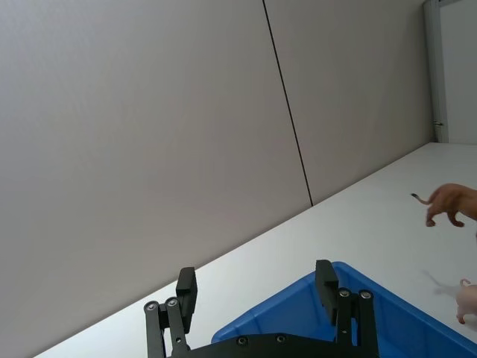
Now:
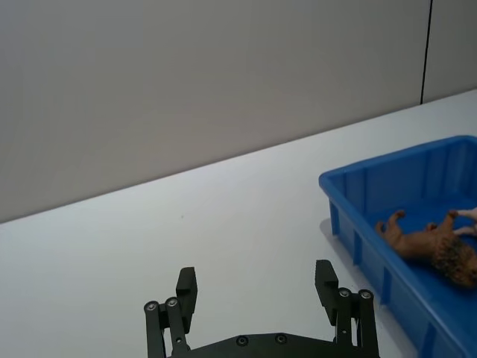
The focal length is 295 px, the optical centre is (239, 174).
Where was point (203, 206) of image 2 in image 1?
out of view
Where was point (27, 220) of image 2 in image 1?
out of view
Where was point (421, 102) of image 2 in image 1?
[311, 204]
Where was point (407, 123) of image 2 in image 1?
[302, 229]
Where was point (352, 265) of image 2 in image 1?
out of view
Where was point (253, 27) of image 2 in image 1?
[141, 175]
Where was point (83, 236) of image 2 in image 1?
out of view
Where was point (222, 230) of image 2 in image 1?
out of view
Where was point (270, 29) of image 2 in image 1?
[158, 173]
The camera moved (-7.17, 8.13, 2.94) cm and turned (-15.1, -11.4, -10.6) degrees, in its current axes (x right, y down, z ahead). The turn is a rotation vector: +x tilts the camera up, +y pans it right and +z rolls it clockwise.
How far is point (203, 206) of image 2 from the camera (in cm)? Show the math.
In image 1: out of view, so can't triangulate
Depth ≈ 41.3 cm
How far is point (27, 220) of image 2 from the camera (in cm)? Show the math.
In image 1: out of view, so can't triangulate
Depth ≈ 45.5 cm
